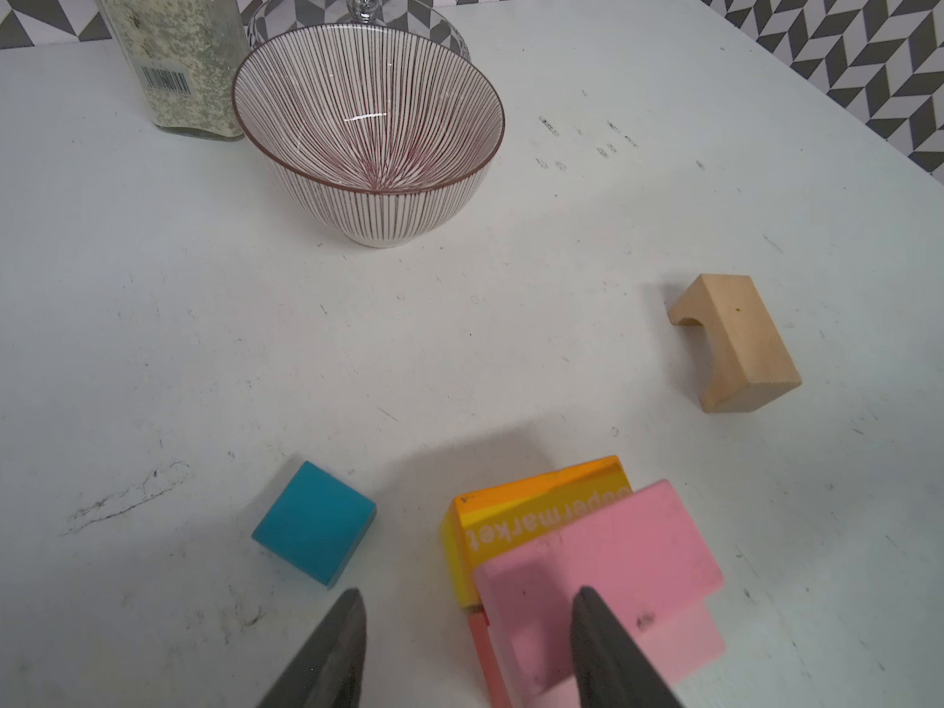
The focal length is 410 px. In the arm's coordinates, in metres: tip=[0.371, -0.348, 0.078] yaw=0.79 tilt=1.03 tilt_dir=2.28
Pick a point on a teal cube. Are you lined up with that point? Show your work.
Teal cube: at (314, 522)
Where the gripper would land if lowered vertically: (436, 627)
Error right in the image ≈ -0.044 m
Error up in the image ≈ 0.027 m
Image right, in the arm's axes = (cos(yaw), sin(yaw)) = (cos(0.79), sin(0.79)) = (0.704, 0.710)
Image up, in the arm's axes = (-sin(yaw), cos(yaw)) = (-0.710, 0.704)
Move = error right × image right + error up × image up = -0.044 × (0.704, 0.710) + 0.027 × (-0.710, 0.704) = (-0.050, -0.012) m
Goal = tip + move = (0.371, -0.348) + (-0.050, -0.012) = (0.321, -0.360) m
Length of the move = √((-0.050)² + (-0.012)²) = 0.051 m
Lined up (within 0.02 m)? 0.051 ≥ 0.02, so no
